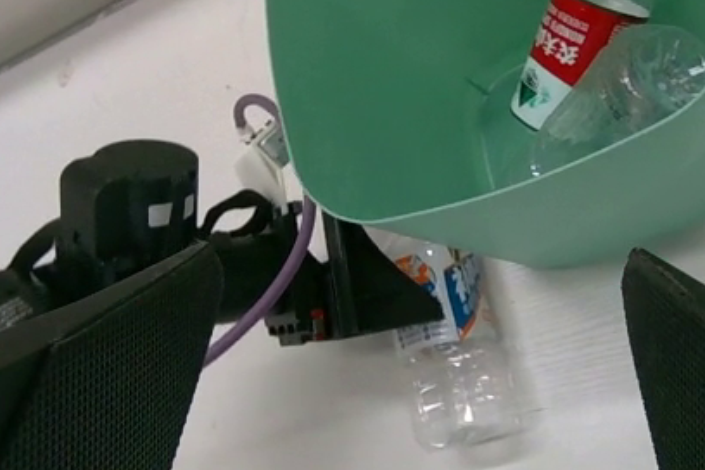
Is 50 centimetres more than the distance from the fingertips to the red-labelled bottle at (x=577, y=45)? yes
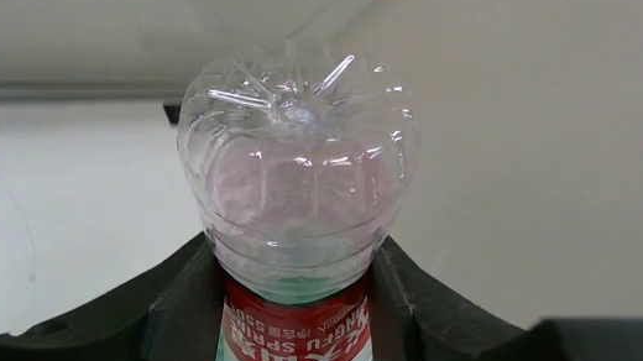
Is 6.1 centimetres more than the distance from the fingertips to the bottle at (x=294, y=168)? yes
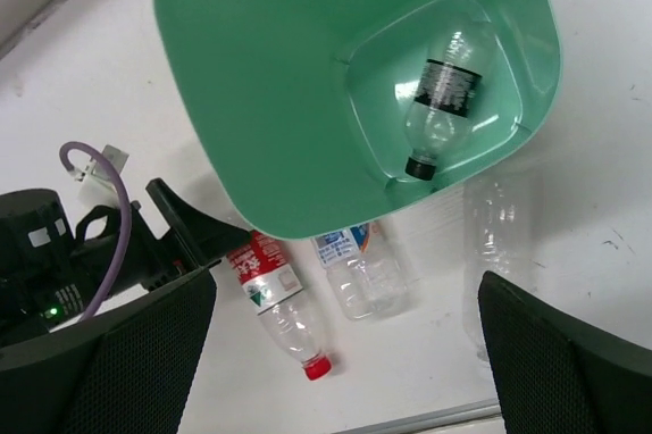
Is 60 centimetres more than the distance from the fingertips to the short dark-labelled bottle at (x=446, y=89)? yes
